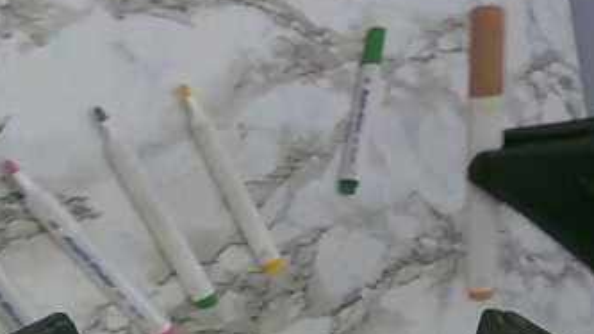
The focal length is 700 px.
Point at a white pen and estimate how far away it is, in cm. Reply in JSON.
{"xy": [231, 186], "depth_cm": 37.6}
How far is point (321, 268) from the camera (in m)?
0.43
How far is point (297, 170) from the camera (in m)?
0.42
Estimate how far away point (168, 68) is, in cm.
36.5
